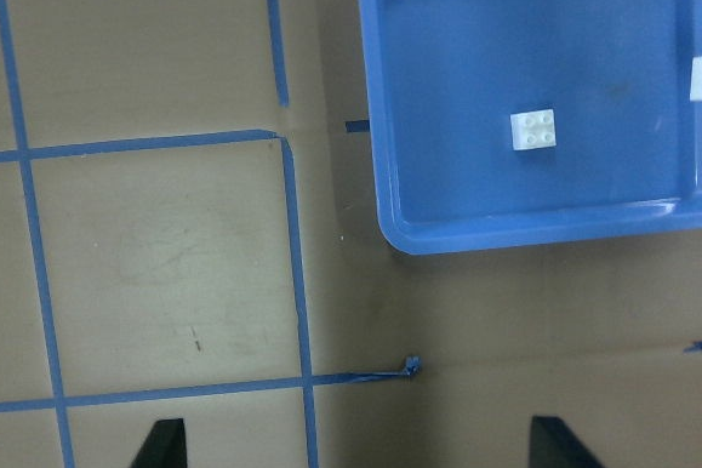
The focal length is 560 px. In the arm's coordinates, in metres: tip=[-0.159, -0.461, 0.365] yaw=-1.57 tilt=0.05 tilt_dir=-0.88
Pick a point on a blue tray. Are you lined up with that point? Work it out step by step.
Blue tray: at (488, 28)
Where the gripper would land: (319, 249)
Gap right in the picture ≈ 0.157 m
Gap up in the picture ≈ 0.201 m
Picture right, in the arm's axes = (cos(yaw), sin(yaw)) = (cos(-1.57), sin(-1.57)) = (0.001, -1.000)
Picture up, in the arm's axes = (-sin(yaw), cos(yaw)) = (1.000, 0.001)
Move = gap right × picture right + gap up × picture up = 0.157 × (0.001, -1.000) + 0.201 × (1.000, 0.001) = (0.201, -0.157) m
Target = tip + move = (-0.159, -0.461) + (0.201, -0.157) = (0.042, -0.618) m
Length of the move = √(0.201² + (-0.157)²) = 0.255 m
Lined up (within 0.02 m)? 0.255 ≥ 0.02, so no
